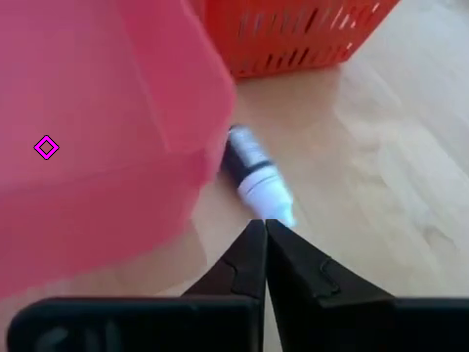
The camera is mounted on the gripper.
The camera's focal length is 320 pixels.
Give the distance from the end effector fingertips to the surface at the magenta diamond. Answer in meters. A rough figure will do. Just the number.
0.10

